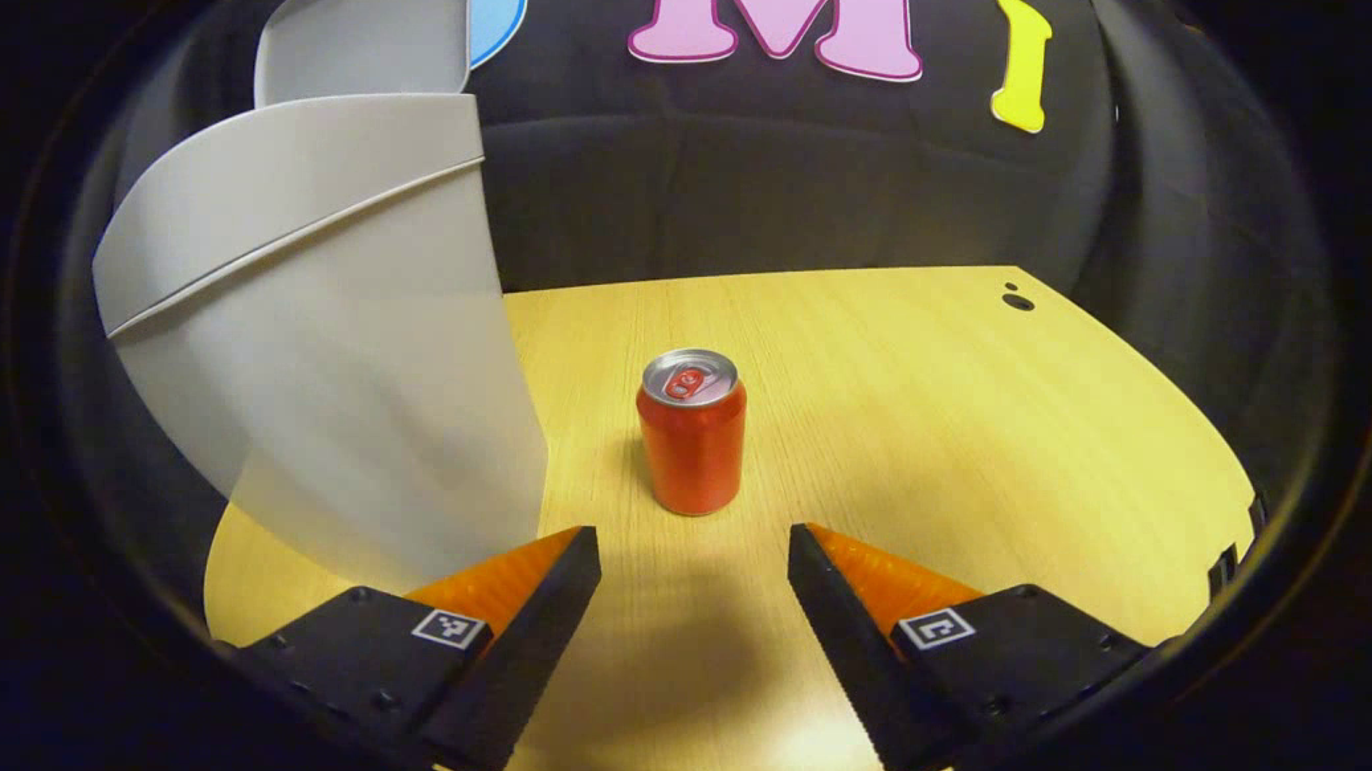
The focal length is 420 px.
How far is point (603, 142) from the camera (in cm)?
41.5
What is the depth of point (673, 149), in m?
0.438
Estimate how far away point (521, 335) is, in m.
0.488
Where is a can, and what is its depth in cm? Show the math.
Position in the image: (689, 402)
Opposite edges: (642, 431), (743, 431)
Apparent size = 743 - 642 = 101 px
Physical size ~ 5.8 cm
Distance = focal length * physical size / apparent size = 420 * 5.8 / 101 = 24.1 cm
